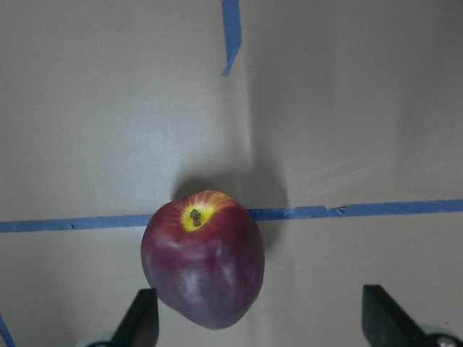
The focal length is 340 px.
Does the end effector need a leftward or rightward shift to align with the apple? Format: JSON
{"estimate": "left"}
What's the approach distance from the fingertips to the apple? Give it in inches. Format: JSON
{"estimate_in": 1.0}
